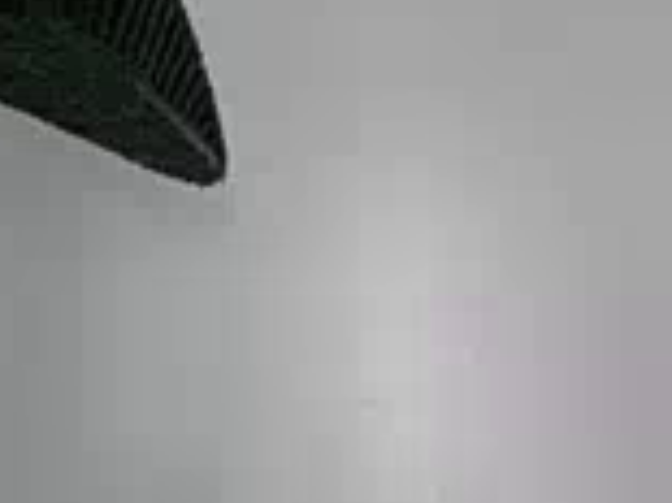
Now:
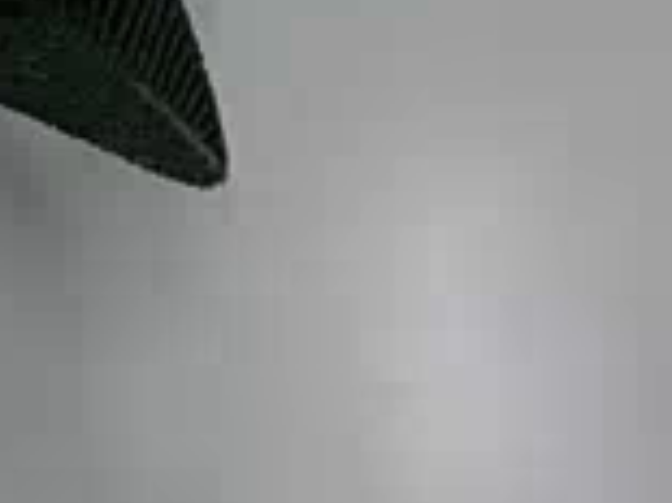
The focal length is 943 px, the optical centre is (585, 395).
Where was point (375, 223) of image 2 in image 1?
[350, 247]
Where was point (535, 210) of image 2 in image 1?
[498, 233]
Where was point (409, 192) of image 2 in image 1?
[382, 219]
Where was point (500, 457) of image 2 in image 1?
[464, 461]
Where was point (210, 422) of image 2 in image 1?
[197, 430]
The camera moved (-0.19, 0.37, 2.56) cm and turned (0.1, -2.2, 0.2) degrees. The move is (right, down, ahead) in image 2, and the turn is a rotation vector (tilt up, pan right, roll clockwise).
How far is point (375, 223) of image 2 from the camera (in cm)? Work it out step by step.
Same point in image 1: (350, 247)
Lens distortion: small
Corrected for the turn = (350, 247) rotated by (-0.1, 2.2, -0.2) degrees = (388, 251)
Shift in y = 251 − 223 = 28 px
Pixels from centre = 251 − 395 = -144 px
Depth = (focal length × move down − pixels from centre × move ahead) ÷ shift = (943 × 0.37 − (-144) × 2.56) ÷ 28 = (348.91 − (-368.64)) ÷ 28 = 717.55 ÷ 28 = 25.6 cm
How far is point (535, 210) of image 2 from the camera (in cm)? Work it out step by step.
Same point in image 1: (498, 233)
Lens distortion: small
Corrected for the turn = (498, 233) rotated by (-0.1, 2.2, -0.2) degrees = (534, 235)
Shift in y = 235 − 210 = 25 px
Pixels from centre = 235 − 395 = -160 px
Depth = (focal length × move down − pixels from centre × move ahead) ÷ shift = (943 × 0.37 − (-160) × 2.56) ÷ 25 = (348.91 − (-409.6)) ÷ 25 = 758.51 ÷ 25 = 30.3 cm
